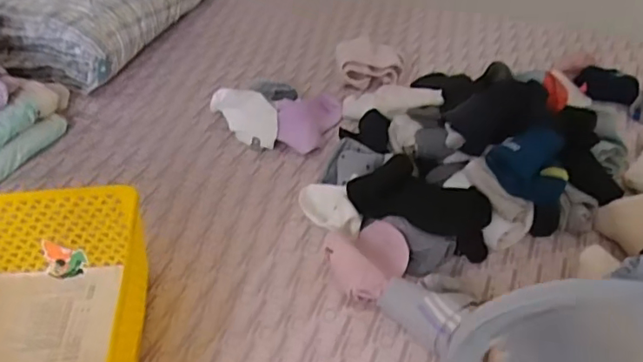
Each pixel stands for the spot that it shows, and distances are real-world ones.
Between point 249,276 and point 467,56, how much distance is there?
0.62m

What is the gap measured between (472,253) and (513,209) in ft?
0.23

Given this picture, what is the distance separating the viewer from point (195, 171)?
0.75 metres

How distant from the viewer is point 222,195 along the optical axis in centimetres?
71.8

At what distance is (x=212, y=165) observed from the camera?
766 millimetres

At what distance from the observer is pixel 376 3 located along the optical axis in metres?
1.13

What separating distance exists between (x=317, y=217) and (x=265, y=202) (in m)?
0.08

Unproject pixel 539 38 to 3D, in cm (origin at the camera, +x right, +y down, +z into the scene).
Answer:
(40.6, -26.5, 103.1)

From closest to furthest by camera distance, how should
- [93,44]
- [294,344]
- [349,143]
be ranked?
[294,344] < [349,143] < [93,44]

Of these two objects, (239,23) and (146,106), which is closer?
(146,106)

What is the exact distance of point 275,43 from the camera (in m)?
1.03

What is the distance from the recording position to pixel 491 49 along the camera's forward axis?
101.6 cm

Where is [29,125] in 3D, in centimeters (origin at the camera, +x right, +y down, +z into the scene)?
(-40.0, -7.6, 75.7)

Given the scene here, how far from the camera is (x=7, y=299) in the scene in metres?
0.58

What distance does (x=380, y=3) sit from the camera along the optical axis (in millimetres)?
1125

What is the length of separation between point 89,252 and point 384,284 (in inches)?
12.70

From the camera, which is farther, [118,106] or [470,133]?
[118,106]

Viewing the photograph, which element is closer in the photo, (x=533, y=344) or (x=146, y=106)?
(x=533, y=344)

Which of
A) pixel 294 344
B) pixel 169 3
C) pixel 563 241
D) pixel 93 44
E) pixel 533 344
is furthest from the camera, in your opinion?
pixel 169 3

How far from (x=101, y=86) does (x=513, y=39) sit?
0.74 m

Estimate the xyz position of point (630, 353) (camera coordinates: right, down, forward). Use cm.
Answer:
(25.4, 14.2, 45.4)

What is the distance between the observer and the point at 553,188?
62.6 cm

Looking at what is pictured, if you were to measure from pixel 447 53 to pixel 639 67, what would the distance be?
12.72 inches
